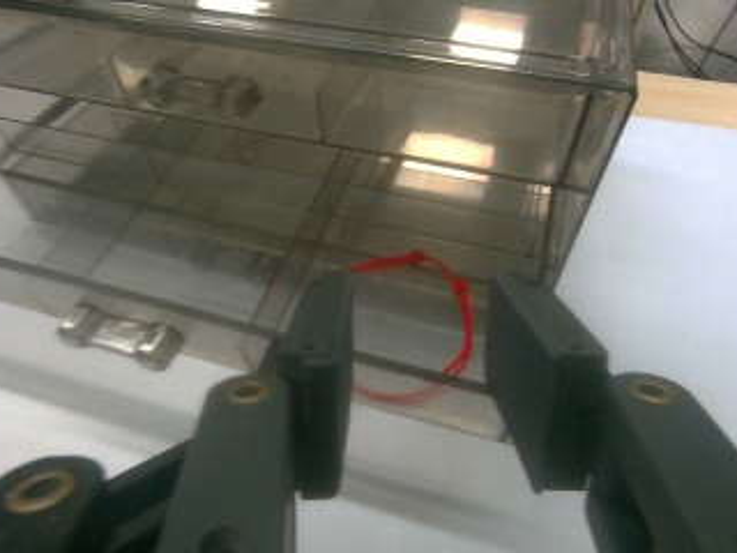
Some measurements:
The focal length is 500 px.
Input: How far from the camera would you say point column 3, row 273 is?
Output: Maybe 0.141 metres.
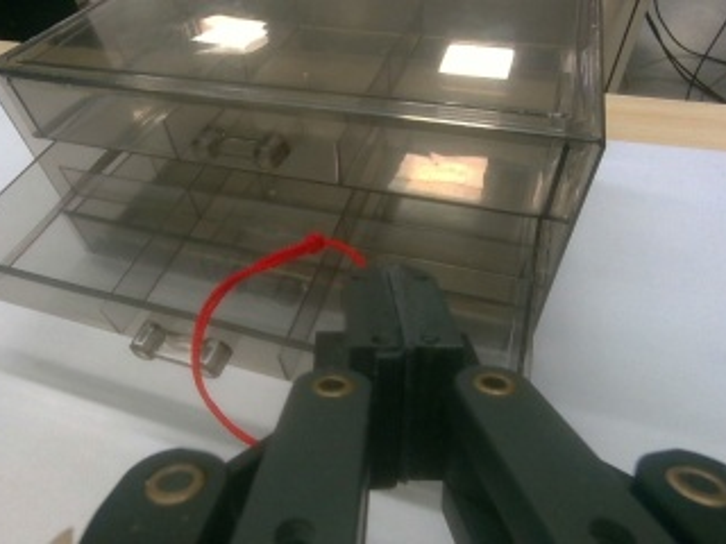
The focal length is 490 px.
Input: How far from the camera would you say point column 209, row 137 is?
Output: Maybe 0.175 metres.
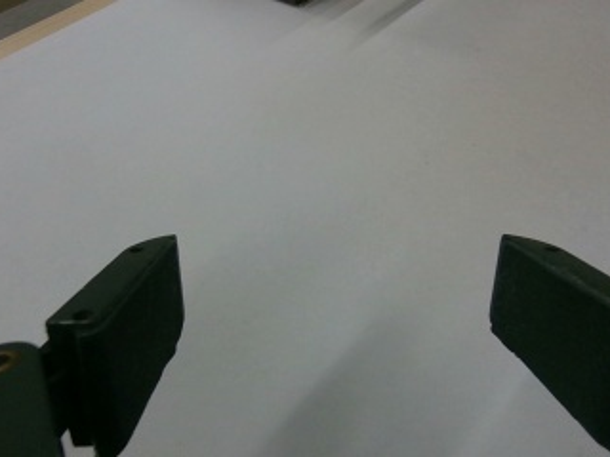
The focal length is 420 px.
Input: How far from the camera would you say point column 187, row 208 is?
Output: Maybe 0.218 metres.
